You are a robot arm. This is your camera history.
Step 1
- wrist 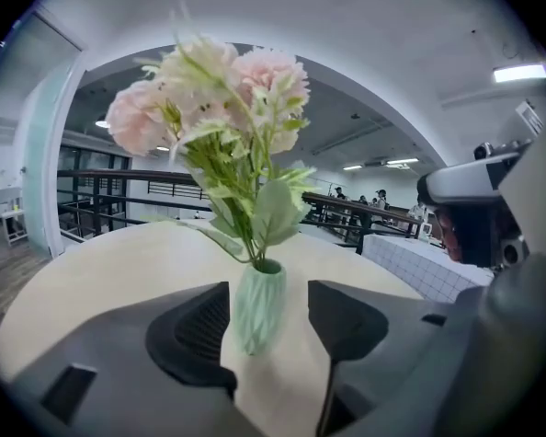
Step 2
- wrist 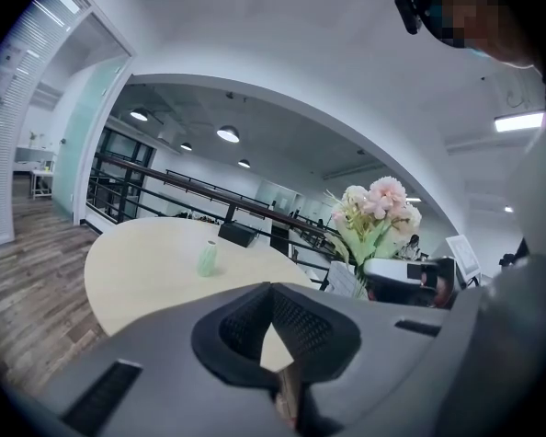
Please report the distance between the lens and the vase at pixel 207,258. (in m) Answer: Measured from the camera, the vase at pixel 207,258 is 0.42 m away.
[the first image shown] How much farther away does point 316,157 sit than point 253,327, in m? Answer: Depth-wise, point 316,157 exceeds point 253,327 by 5.23 m.
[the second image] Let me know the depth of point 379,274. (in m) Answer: Point 379,274 has a depth from the camera of 0.14 m.
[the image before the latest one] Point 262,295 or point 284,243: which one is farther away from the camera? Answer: Comparing point 284,243 and point 262,295, the more distant object is point 284,243.
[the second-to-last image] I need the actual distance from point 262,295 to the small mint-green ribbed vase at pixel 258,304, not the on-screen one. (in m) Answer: The real-world distance between point 262,295 and the small mint-green ribbed vase at pixel 258,304 is approximately 0.01 m.
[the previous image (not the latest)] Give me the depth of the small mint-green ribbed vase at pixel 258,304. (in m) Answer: The small mint-green ribbed vase at pixel 258,304 appears at a camera distance of 0.11 m.
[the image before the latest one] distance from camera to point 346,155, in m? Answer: The z-distance from the camera to point 346,155 is 5.22 m.
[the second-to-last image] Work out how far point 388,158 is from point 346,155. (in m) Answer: The distance from point 388,158 to point 346,155 is 1.72 m.
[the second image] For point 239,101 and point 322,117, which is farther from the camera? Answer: In terms of distance to the camera, between point 239,101 and point 322,117 the larger belongs to point 239,101.
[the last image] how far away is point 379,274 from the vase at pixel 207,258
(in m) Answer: The vase at pixel 207,258 and point 379,274 are 0.45 m apart.
